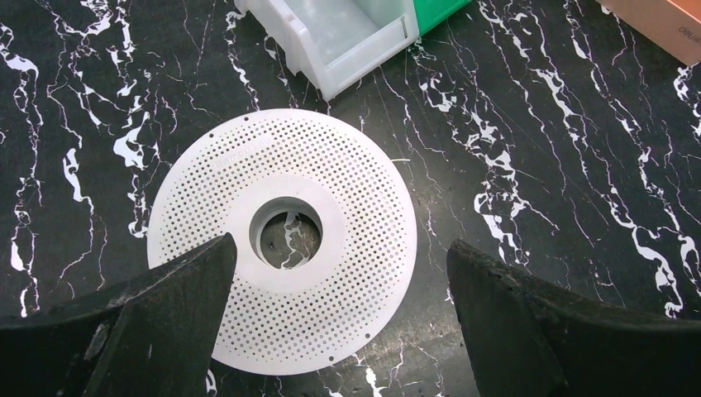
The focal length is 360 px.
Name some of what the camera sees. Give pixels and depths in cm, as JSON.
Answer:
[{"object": "perforated spool", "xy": [364, 182], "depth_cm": 28.0}]

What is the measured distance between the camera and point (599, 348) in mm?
60

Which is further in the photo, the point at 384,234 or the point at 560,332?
the point at 384,234

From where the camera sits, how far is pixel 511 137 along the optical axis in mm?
375

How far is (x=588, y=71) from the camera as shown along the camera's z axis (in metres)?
0.40

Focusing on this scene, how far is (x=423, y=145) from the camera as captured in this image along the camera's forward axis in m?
0.36

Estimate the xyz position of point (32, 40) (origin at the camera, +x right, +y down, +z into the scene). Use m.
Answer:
(-0.309, -0.160, 0.350)

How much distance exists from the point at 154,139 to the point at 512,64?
384mm

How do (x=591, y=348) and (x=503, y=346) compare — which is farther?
(x=503, y=346)

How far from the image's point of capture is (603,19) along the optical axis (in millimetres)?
420

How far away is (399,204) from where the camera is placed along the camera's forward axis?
0.28 metres

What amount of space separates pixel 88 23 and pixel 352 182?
325 mm

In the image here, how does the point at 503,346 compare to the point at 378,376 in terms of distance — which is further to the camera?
the point at 378,376

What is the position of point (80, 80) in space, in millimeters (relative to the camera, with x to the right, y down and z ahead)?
(-258, -119, 346)

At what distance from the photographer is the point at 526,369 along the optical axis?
8.4cm

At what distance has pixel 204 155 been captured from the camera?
0.895 feet

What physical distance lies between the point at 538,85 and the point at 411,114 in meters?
0.15

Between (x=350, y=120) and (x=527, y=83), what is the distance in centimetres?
20.3
